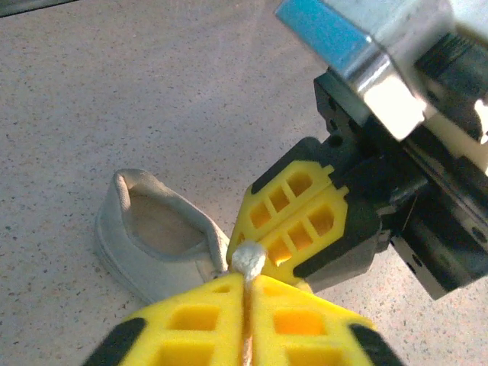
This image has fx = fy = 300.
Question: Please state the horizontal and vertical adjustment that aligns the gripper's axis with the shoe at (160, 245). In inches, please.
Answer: Move the gripper 2.5 inches left and 2.6 inches down.

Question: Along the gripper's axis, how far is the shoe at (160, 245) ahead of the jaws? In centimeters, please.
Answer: The shoe at (160, 245): 10.1 centimeters.

